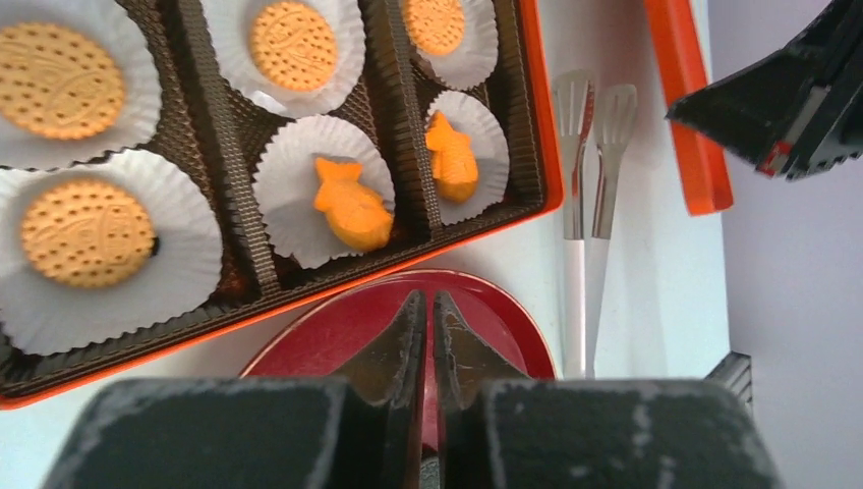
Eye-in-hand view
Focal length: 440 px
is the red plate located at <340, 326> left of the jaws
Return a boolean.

true

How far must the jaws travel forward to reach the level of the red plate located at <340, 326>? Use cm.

5.7 centimeters

